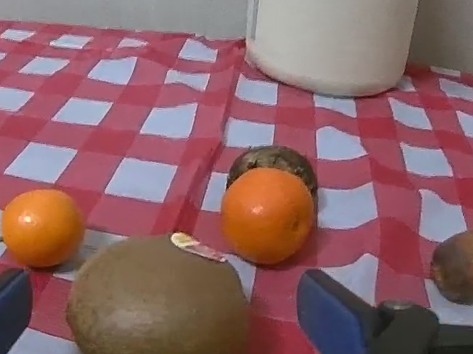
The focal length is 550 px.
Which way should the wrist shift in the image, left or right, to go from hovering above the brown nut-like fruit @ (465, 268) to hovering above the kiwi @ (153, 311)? left
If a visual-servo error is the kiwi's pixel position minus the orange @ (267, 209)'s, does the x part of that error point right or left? left
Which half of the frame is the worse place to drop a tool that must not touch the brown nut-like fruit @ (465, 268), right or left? right
